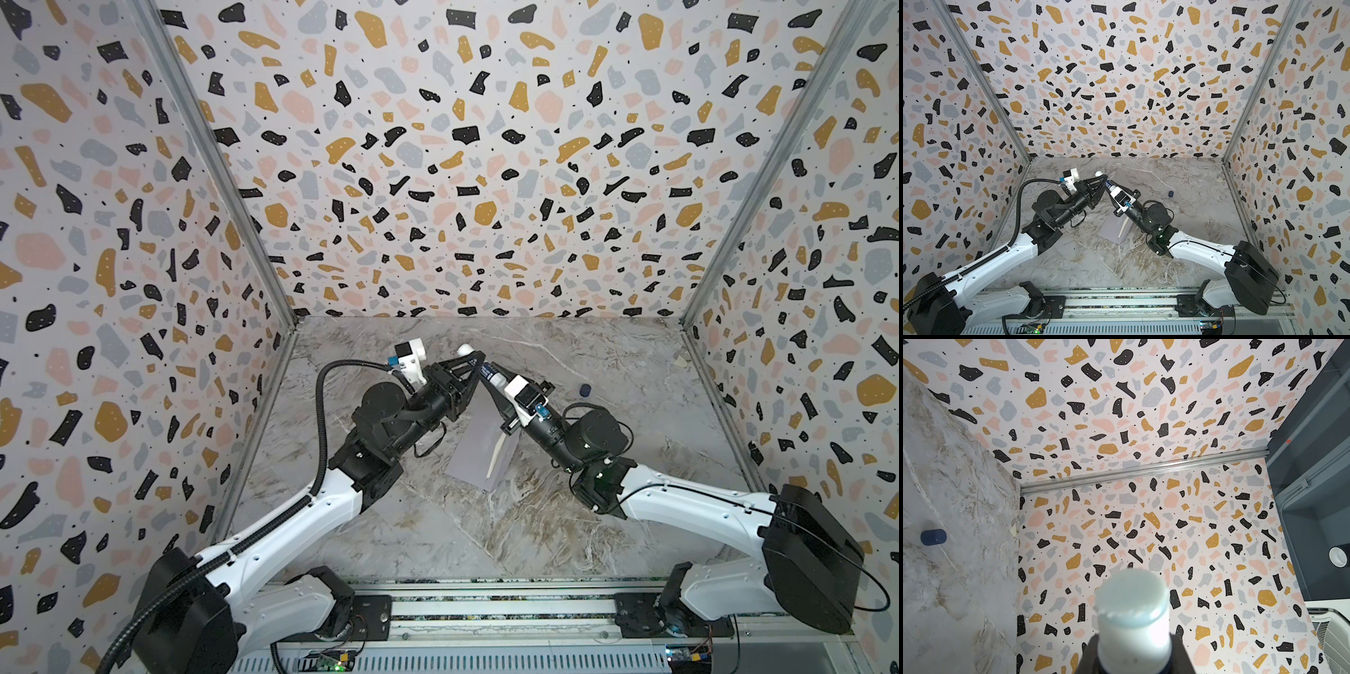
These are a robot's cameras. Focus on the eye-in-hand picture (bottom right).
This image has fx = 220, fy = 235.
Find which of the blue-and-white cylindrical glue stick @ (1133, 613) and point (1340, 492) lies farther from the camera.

Looks like point (1340, 492).

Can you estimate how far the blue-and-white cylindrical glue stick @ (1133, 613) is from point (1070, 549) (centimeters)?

Straight line: 76.0 cm.

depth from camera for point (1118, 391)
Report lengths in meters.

It's roughly 0.573 m from the lens.

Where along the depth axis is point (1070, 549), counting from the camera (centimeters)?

Its depth is about 78.7 cm.

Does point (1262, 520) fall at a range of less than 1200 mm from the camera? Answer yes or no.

Yes.

